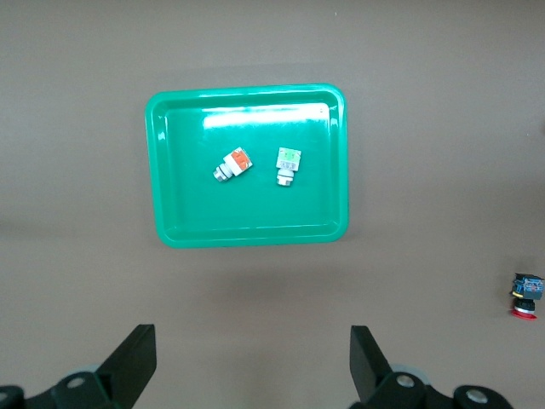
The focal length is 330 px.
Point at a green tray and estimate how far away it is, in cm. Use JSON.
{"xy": [193, 127], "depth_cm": 56.9}
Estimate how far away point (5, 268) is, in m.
0.610
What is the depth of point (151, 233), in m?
0.597
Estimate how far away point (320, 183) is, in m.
0.580
